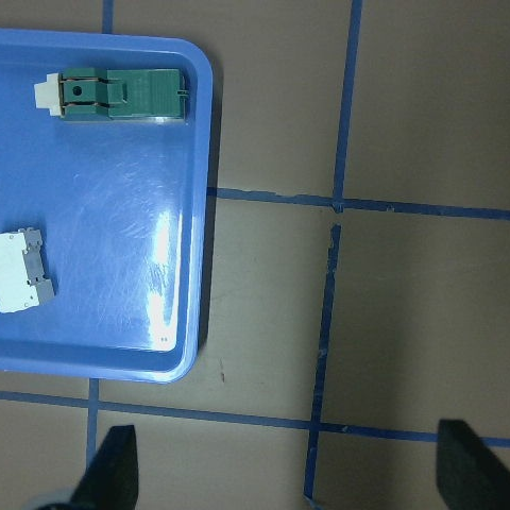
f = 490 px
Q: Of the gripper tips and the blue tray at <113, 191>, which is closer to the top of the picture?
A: The blue tray at <113, 191>.
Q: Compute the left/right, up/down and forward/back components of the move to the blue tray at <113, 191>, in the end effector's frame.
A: Left 14.9 cm, up 8.5 cm, forward 35.1 cm.
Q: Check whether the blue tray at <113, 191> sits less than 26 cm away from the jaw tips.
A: No.
